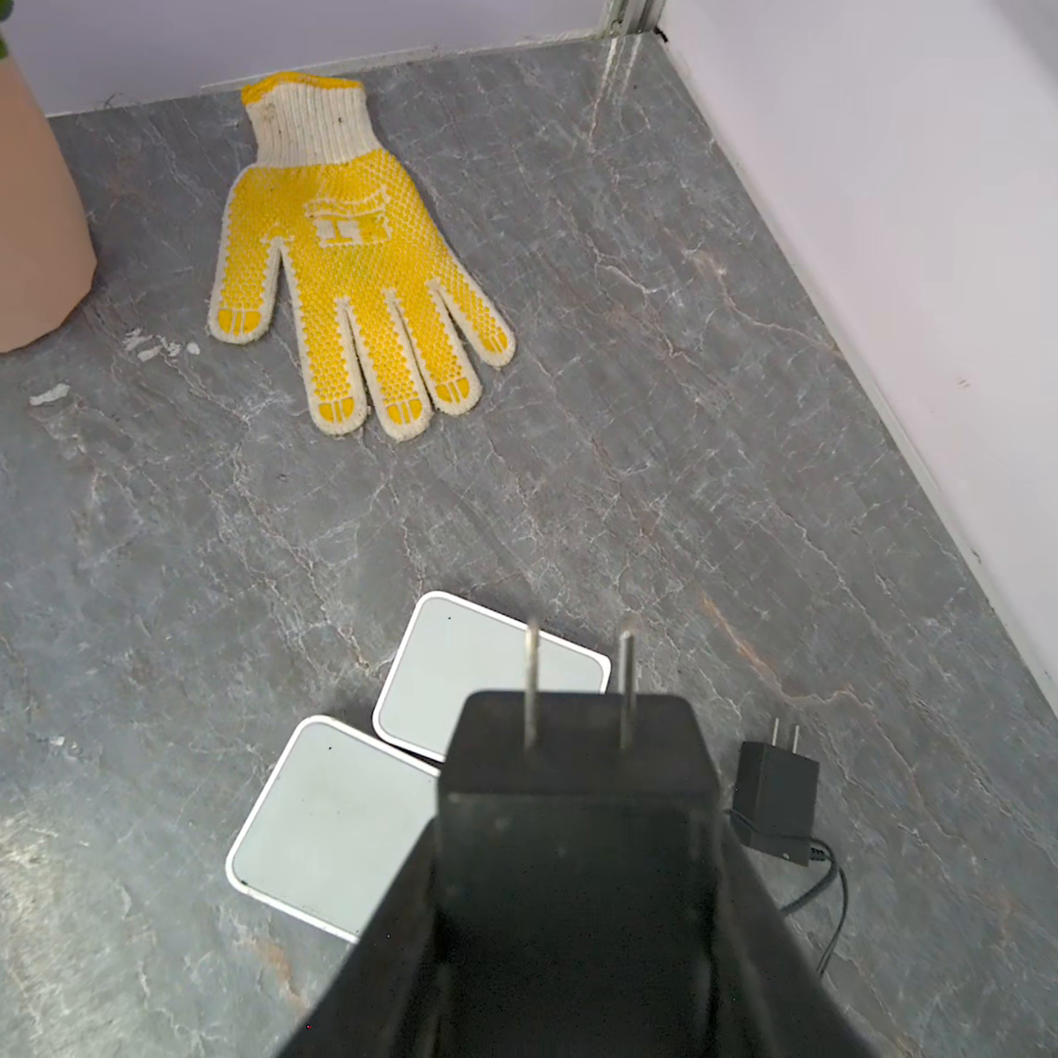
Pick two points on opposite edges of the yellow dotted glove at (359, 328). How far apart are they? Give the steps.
True size: about 19.4 cm
Edge pixels: (255, 159), (423, 430)
Size in pixels = sqrt((423 - 255)^2 + (430 - 159)^2) = 319 px
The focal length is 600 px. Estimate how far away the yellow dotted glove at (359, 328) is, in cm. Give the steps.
Distance from the camera = focal length * true size / size in pixels = 600 * 19.4 / 319 = 36.5 cm
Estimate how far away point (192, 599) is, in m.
0.292
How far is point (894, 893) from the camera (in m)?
0.332
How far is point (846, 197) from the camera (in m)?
0.427
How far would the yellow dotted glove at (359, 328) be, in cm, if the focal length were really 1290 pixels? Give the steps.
Distance from the camera = focal length * true size / size in pixels = 1290 * 19.4 / 319 = 78.5 cm
